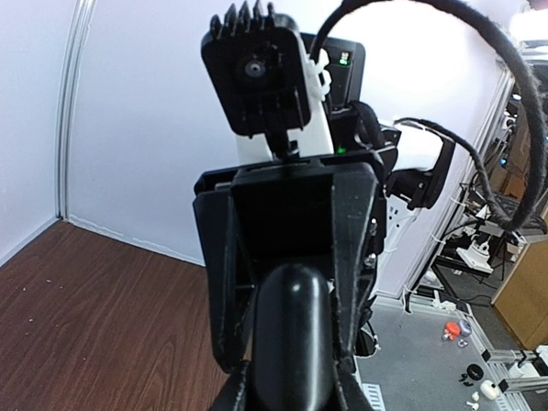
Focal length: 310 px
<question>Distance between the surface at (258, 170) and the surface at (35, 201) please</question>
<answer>approx 75.2 cm</answer>
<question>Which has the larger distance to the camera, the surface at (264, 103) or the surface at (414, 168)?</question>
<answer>Farther: the surface at (414, 168)</answer>
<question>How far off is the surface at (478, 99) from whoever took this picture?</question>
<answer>60.4 cm from the camera.</answer>
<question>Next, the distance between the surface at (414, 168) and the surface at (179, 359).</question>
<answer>49.6 cm</answer>
